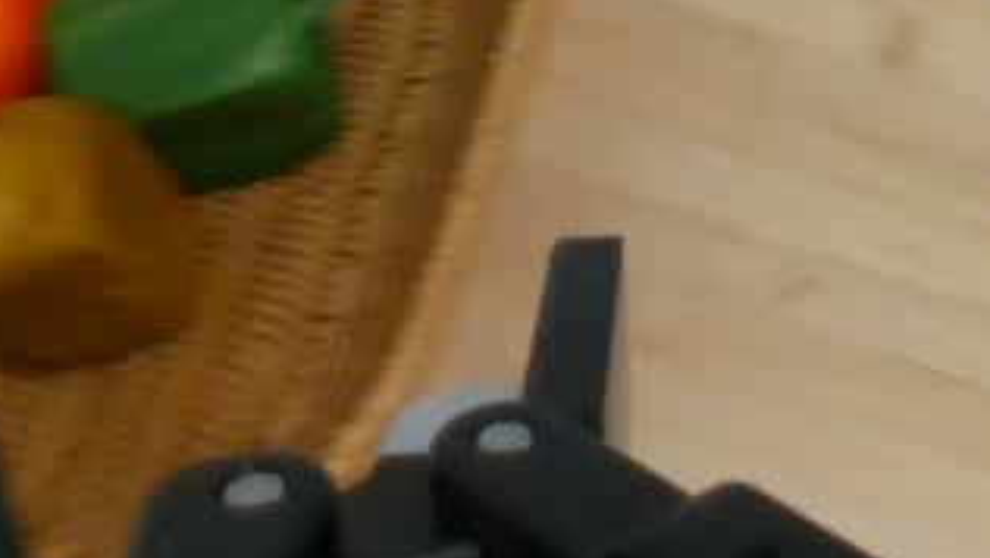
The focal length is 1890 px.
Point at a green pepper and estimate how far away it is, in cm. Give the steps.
Pixel: (198, 36)
Endpoints: (111, 108), (330, 7)
Apparent size = √((330 - 111)² + (108 - 7)²) = 241 px
Physical size ≈ 6.8 cm
Distance from the camera = focal length × physical size / apparent size = 1890 × 6.8 / 241 = 53.3 cm
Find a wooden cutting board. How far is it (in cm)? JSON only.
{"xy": [985, 255], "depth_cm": 58.4}
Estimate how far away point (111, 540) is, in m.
0.531
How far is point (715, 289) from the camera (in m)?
0.577
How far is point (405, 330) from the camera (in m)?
0.490
